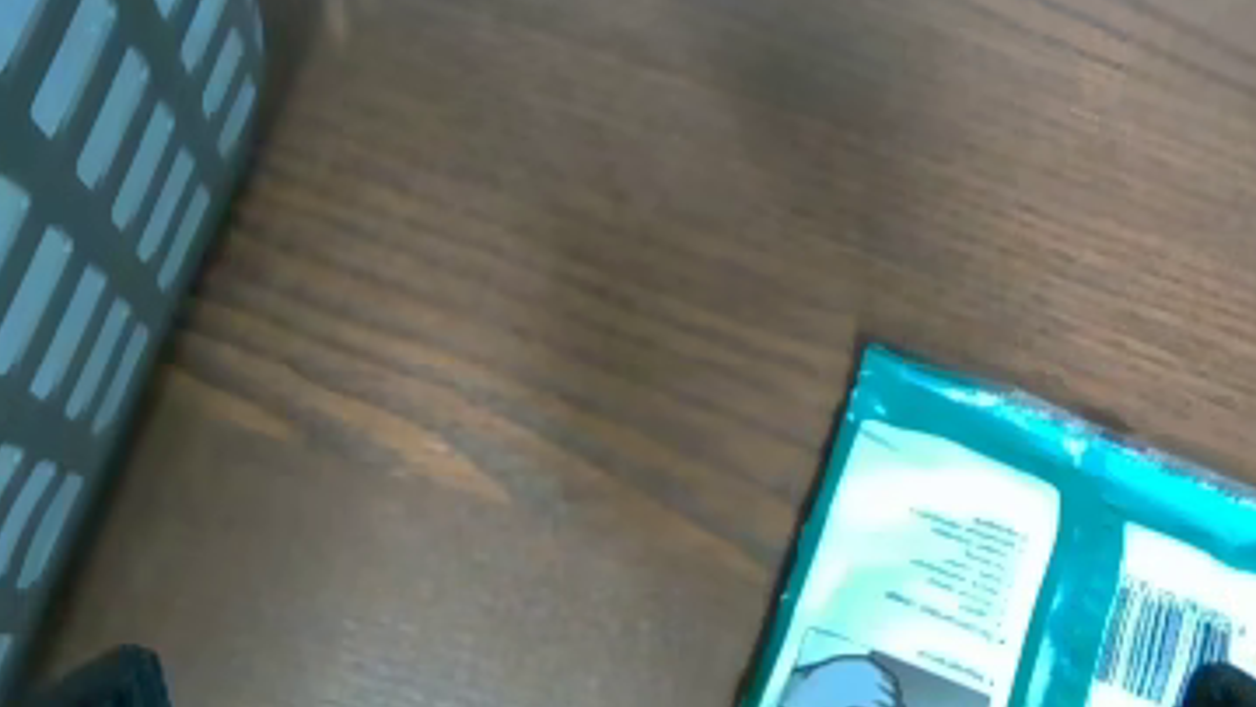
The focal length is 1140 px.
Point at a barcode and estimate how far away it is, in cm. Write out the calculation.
Location: (1163, 631)
Edges: (1148, 696), (1180, 600)
Size in pixels = √((1180 - 1148)² + (696 - 600)²) = 101 px
Actual size ≈ 2.7 cm
Depth = focal length · actual size / size in pixels = 1140 · 2.7 / 101 = 30.5 cm
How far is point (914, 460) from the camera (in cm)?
31.6
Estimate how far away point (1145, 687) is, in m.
0.302
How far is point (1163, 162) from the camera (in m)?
0.368
